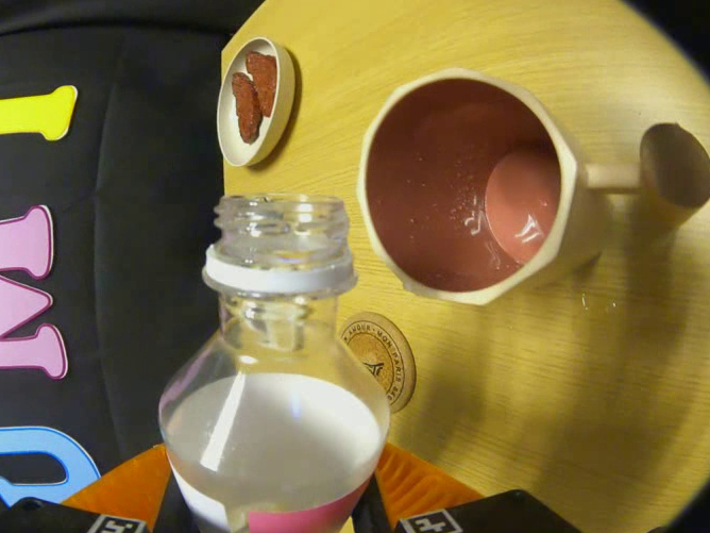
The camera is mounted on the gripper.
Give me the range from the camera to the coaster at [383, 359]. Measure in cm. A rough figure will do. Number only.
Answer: 28
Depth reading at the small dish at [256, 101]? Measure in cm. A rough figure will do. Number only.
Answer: 42
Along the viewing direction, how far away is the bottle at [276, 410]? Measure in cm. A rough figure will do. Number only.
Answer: 8
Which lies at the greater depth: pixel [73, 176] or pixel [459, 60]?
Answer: pixel [73, 176]
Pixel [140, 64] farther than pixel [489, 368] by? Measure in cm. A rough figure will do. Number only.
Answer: 35
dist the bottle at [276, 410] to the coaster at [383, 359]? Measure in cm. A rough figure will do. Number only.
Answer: 22
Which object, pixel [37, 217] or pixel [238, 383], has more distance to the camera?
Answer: pixel [37, 217]
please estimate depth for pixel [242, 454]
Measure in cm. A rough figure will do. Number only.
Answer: 7
